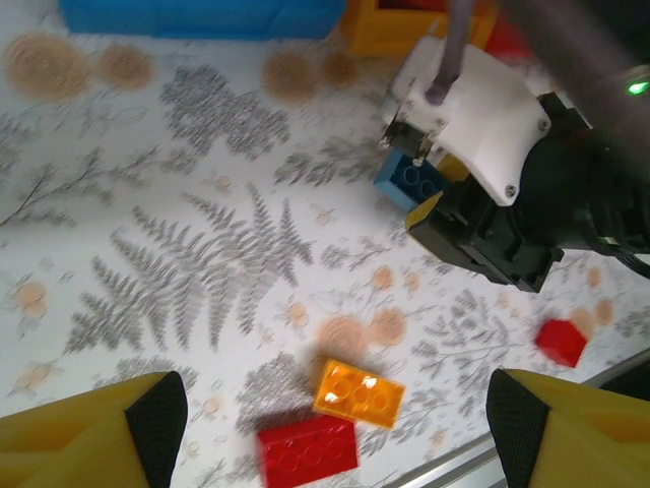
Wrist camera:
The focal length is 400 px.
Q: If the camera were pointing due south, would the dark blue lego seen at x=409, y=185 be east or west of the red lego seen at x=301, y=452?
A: west
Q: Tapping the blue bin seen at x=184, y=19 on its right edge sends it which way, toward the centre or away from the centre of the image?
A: away from the centre
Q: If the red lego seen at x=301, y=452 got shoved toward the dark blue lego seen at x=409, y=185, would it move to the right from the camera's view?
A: yes
